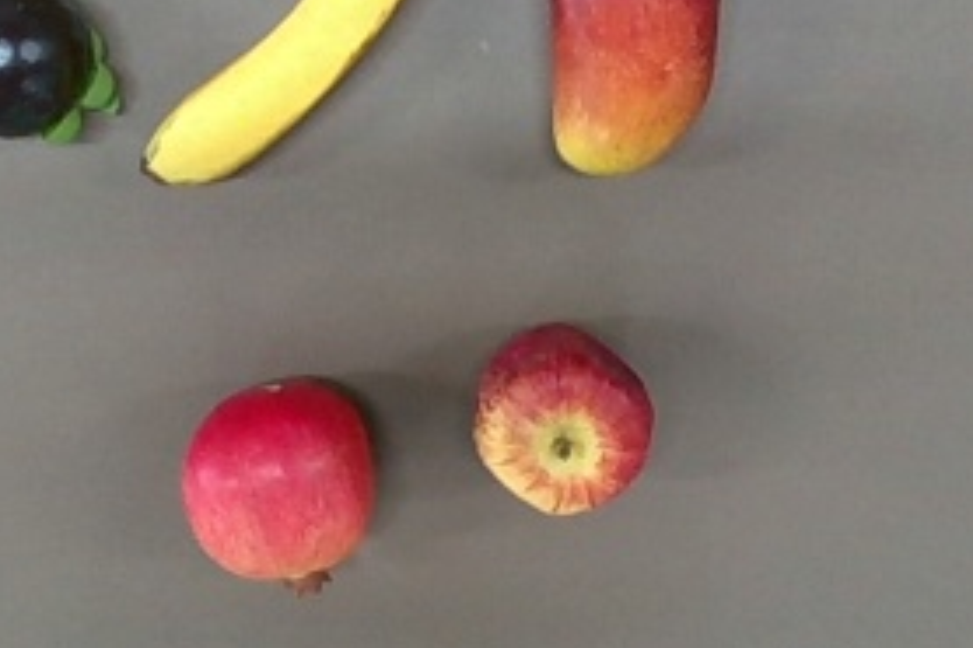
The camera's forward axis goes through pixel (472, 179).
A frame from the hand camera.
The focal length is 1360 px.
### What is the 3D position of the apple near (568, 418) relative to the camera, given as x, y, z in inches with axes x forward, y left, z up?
20.2, -1.4, -3.6

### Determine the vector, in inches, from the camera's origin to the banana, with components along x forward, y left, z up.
20.2, 2.9, 1.5

